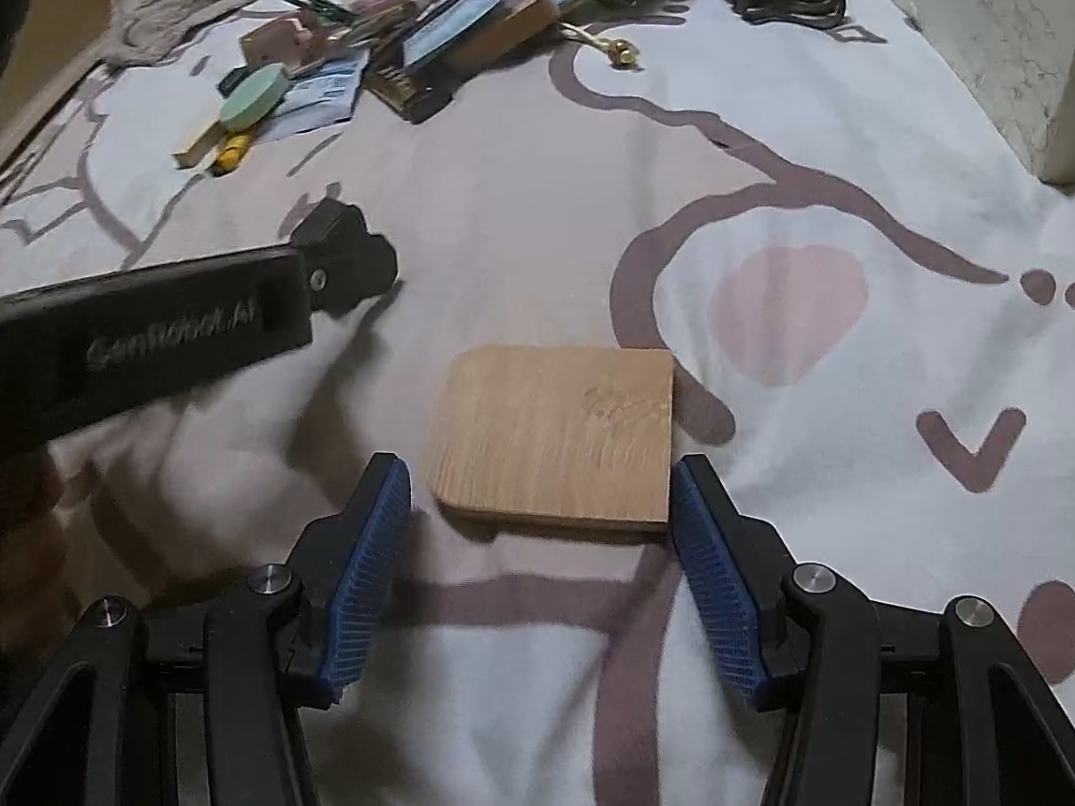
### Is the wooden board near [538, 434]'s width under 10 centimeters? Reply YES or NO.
YES

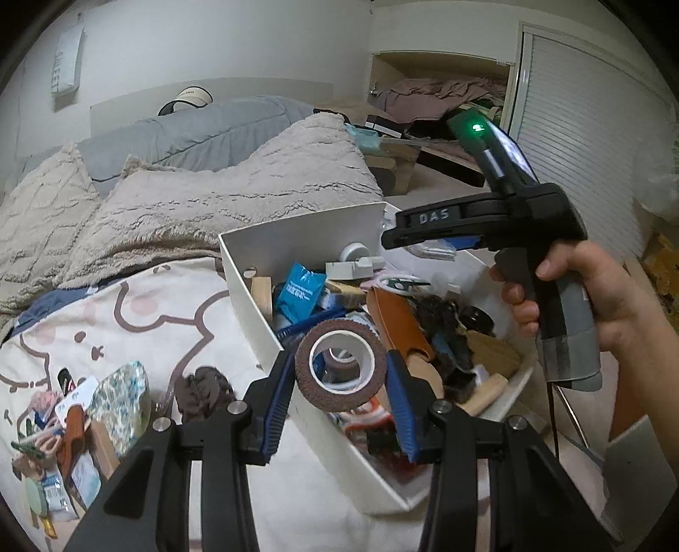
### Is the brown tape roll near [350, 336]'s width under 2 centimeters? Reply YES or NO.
NO

